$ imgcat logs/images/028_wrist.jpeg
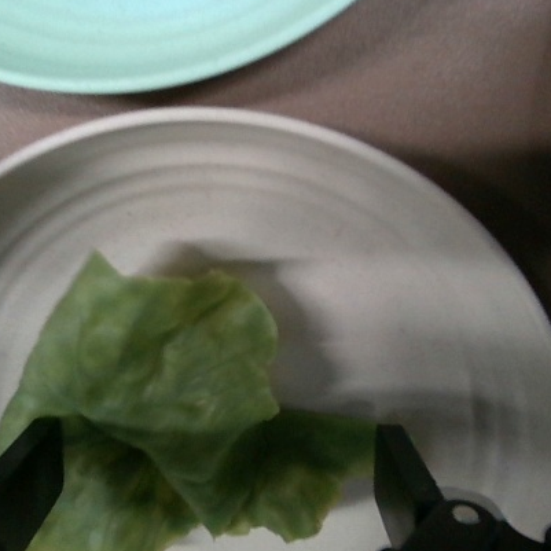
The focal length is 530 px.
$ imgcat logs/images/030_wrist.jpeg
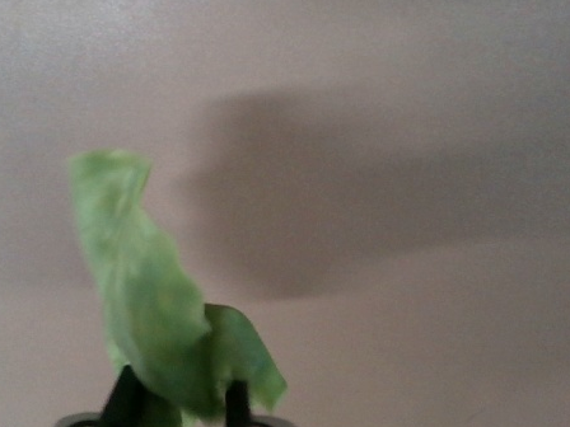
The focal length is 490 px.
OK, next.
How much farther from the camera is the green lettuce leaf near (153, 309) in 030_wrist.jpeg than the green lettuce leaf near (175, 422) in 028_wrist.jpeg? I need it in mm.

22 millimeters

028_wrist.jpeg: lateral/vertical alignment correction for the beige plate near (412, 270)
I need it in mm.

53 millimeters right / 58 millimeters up

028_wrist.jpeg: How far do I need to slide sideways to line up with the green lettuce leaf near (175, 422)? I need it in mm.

9 millimeters left

